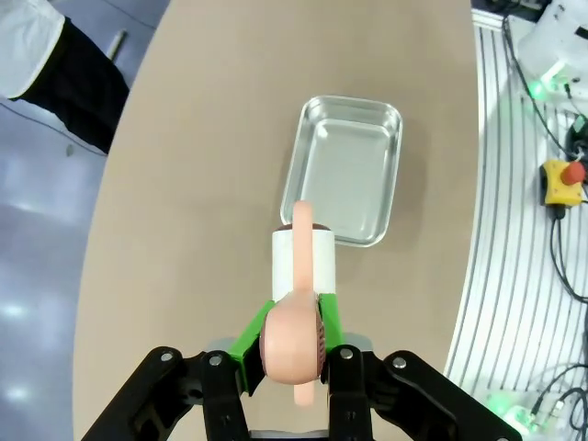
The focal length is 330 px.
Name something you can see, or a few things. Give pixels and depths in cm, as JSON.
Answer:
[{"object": "pan", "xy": [354, 166], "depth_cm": 43.9}, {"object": "roller", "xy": [302, 277], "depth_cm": 16.1}]

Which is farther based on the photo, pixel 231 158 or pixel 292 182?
pixel 231 158

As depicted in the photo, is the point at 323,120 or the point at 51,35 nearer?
the point at 323,120

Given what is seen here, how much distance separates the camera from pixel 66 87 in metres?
0.901

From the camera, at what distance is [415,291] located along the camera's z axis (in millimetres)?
404

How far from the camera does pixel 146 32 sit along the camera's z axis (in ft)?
5.549

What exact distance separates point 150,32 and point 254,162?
1.827 metres

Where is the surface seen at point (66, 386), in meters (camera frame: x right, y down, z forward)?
(-1.278, 0.910, 1.427)

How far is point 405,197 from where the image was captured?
0.423 metres

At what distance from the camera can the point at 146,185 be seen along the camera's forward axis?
499 millimetres

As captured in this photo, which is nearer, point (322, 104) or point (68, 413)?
point (322, 104)

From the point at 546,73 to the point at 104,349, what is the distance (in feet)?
3.260

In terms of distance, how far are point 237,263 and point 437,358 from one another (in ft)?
0.982

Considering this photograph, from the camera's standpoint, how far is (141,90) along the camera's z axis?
1.746 feet

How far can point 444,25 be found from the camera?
44.6cm

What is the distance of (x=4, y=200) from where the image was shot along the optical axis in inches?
66.98

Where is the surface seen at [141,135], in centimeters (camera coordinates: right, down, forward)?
(-25.6, -15.3, 51.5)

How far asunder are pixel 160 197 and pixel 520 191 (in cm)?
63.4
